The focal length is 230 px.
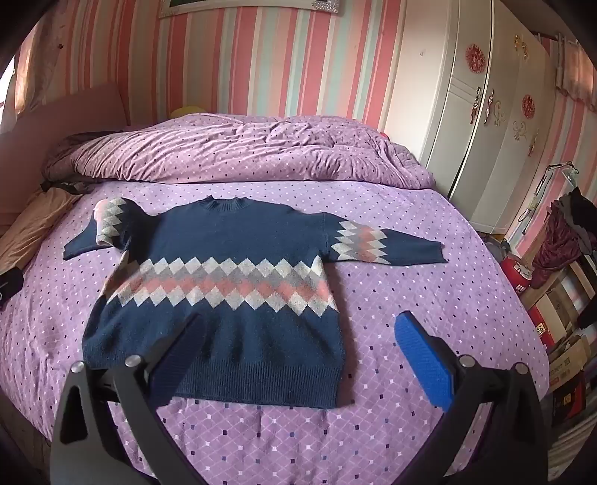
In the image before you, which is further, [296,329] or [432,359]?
[296,329]

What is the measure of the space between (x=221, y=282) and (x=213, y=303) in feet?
0.19

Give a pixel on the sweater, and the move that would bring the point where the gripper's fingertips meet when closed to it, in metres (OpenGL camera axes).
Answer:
(224, 284), offset (-0.161, -0.046, -0.345)

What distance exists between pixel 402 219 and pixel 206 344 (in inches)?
28.33

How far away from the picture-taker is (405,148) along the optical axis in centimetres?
116.3

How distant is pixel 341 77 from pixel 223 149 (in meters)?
1.20

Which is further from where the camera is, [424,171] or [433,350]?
[424,171]

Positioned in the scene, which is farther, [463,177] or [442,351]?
[463,177]

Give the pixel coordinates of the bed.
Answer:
(410,306)

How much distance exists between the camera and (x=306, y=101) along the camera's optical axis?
1485mm

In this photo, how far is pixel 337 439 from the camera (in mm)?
261

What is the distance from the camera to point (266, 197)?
781 millimetres

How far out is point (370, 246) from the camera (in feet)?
2.03

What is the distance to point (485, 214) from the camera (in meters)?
1.52

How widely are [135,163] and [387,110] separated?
177.0cm

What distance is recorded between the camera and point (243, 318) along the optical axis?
1.371 ft

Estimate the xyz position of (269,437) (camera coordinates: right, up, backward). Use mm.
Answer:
(-44, -292, -258)

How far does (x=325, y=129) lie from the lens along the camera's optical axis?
1034mm

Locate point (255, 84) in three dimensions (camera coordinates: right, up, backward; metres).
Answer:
(-0.318, 1.175, -1.358)
